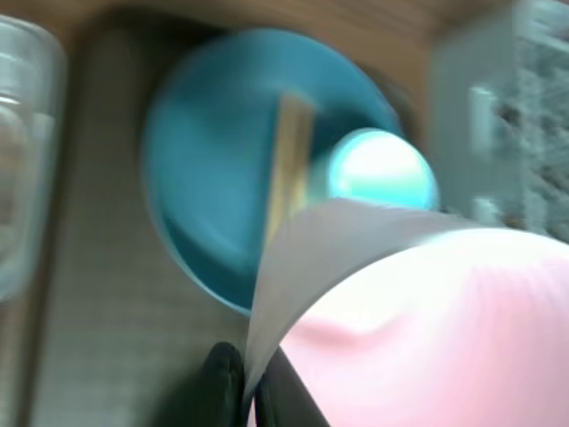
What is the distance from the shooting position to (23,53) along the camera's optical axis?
0.223 metres

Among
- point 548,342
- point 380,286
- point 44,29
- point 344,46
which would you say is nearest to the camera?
point 548,342

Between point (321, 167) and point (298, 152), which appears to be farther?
point (298, 152)

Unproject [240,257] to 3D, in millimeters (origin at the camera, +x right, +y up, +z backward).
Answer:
(-34, -33, -347)

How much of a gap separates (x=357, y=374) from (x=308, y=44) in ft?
0.869

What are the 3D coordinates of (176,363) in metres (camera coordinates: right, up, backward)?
(-0.076, -0.104, -0.320)

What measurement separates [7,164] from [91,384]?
152 mm

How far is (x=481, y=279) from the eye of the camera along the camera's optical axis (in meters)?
0.120

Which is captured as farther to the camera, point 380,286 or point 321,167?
point 321,167

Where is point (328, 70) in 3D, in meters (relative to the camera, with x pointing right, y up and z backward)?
(0.033, 0.109, -0.355)

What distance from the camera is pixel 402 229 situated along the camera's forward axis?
0.089 metres

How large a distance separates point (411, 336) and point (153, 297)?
0.222 metres

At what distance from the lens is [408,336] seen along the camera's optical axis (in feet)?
0.447

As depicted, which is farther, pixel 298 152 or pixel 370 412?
pixel 298 152

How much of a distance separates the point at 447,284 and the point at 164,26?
11.62 inches

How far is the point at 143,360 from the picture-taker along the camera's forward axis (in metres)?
0.310

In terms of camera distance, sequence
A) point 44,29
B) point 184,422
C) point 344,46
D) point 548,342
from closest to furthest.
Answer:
point 184,422
point 548,342
point 44,29
point 344,46

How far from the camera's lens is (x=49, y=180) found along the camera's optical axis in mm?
290

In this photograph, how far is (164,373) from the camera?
315 millimetres

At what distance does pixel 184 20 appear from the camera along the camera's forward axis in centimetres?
34.6

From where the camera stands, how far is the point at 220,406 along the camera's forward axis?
0.221 feet

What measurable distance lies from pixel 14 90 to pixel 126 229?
0.112 meters

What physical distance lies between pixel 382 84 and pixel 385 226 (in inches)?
14.20
